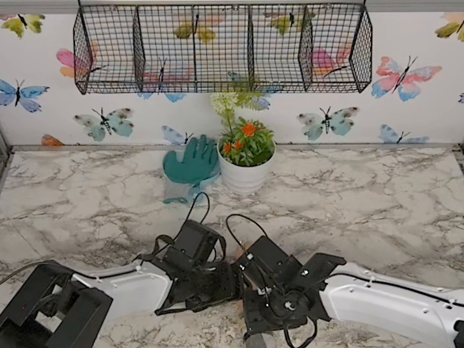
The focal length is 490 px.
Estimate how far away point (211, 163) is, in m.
1.175
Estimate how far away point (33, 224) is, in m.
1.093
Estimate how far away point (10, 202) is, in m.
1.135
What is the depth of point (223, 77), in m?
1.116
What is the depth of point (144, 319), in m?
0.943
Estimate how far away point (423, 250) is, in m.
1.048
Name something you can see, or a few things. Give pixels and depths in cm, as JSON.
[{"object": "white flower pot", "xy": [239, 178], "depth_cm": 109.0}, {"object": "green artificial plant", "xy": [245, 142], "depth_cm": 100.1}]
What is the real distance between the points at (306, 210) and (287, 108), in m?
0.261
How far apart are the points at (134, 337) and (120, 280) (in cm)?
36.1
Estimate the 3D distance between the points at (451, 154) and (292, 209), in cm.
45.6
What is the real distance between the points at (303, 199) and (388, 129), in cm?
31.2
